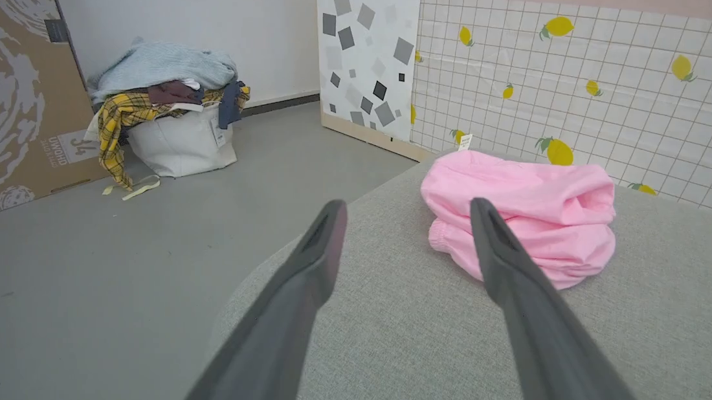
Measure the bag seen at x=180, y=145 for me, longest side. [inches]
13.9 in
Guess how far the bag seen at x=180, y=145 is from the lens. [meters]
1.134 m
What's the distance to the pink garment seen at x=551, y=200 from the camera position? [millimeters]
282 mm
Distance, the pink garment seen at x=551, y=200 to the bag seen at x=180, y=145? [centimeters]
126.0 cm
